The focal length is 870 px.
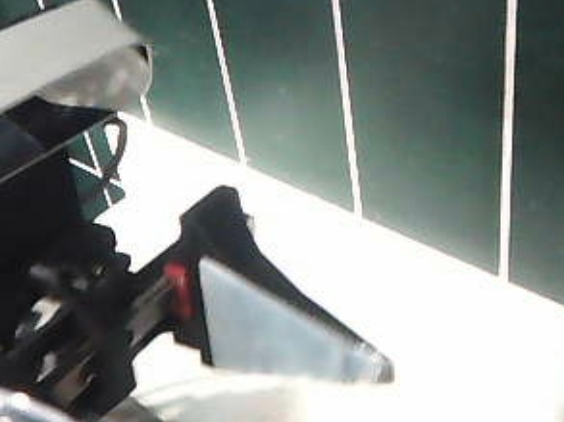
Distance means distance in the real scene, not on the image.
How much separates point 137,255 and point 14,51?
309 mm

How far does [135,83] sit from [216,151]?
23.2 centimetres

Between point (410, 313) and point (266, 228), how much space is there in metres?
0.094

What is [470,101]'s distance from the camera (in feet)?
1.079

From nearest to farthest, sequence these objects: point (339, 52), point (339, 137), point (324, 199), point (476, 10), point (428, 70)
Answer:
point (476, 10) → point (428, 70) → point (339, 52) → point (339, 137) → point (324, 199)

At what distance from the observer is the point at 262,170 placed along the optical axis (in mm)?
452

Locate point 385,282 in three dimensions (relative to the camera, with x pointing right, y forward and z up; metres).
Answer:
(0.049, 0.416, -0.034)

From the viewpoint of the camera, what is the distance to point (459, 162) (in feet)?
1.151

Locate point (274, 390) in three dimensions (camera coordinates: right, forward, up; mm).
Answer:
(-4, 418, -86)

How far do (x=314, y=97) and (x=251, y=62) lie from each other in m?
0.038

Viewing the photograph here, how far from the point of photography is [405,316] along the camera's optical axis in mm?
415

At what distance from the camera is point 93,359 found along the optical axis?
258 millimetres

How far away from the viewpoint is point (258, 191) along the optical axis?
46.0cm

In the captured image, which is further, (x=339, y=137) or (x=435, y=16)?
(x=339, y=137)

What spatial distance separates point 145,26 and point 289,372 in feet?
0.808

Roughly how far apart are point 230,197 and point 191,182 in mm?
212

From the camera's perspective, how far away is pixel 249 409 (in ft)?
1.347

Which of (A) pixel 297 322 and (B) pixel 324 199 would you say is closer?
(A) pixel 297 322

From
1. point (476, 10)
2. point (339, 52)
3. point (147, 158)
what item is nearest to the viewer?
point (476, 10)

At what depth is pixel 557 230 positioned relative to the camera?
0.334 metres

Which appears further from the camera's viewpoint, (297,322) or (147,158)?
(147,158)

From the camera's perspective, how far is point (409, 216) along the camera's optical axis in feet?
1.281

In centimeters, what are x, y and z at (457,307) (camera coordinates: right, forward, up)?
(7.8, 38.9, -4.3)
